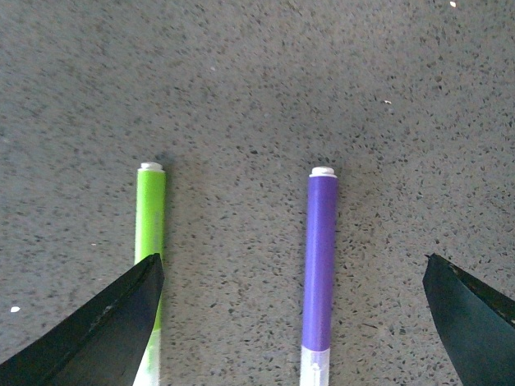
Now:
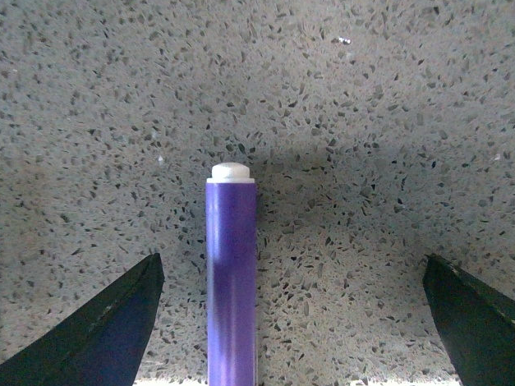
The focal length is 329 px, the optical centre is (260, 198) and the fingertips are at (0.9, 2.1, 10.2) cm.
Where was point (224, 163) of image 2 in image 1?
[318, 166]
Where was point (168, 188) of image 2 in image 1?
[282, 181]
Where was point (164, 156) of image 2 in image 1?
[281, 163]
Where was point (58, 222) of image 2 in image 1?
[214, 199]
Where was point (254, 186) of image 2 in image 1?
[336, 180]
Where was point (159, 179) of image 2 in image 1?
[277, 176]
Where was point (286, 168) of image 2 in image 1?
[353, 172]
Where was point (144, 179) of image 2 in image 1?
[268, 176]
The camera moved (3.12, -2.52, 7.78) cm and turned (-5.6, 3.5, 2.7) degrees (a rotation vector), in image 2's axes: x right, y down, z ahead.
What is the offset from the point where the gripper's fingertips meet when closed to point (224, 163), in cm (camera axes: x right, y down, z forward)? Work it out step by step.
Same point in image 1: (318, 166)
Lens distortion: small
With the camera's turn undone = (318, 166) rotated by (5.6, -3.5, -2.7) degrees = (296, 131)
Parallax in x = 296 - 224 = 72 px
Pixels from centre = 296 - 260 = 36 px
Depth = (focal length × move right - pixels from centre × move ahead) / parallax = (329 × 3.12 - 36 × 7.78) / 72 = (1026.48 - 280.08) / 72 = 746.4 / 72 = 10.4 cm
Right of the camera = (x - centre x) × depth / focal length = (224 - 260) × 10.4 / 329 = -1.1 cm
Down from the camera = (y - centre y) × depth / focal length = (163 - 198) × 10.4 / 329 = -1.1 cm
Offset = (right, down, depth) - fingertips = (-1.1, -1.1, 10.4) - (0.9, 2.1, 10.2) = (-2.0, -3.2, 0.2) cm
Would the fingertips close on that exact spot? no
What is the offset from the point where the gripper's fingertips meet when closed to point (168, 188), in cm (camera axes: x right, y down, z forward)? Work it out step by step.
Same point in image 1: (282, 181)
Lens distortion: small
With the camera's turn undone = (282, 181) rotated by (5.6, -3.5, -2.7) degrees = (260, 148)
Parallax in x = 260 - 168 = 92 px
Pixels from centre = 260 - 260 = 0 px
Depth = (focal length × move right - pixels from centre × move ahead) / parallax = (329 × 3.12 - 0 × 7.78) / 92 = (1026.48 - 0) / 92 = 1026.48 / 92 = 11.2 cm
Right of the camera = (x - centre x) × depth / focal length = (168 - 260) × 11.2 / 329 = -3.1 cm
Down from the camera = (y - centre y) × depth / focal length = (188 - 198) × 11.2 / 329 = -0.3 cm
Offset = (right, down, depth) - fingertips = (-3.1, -0.3, 11.2) - (0.9, 2.1, 10.2) = (-4.0, -2.4, 1.0) cm
Would the fingertips close on that exact spot? no
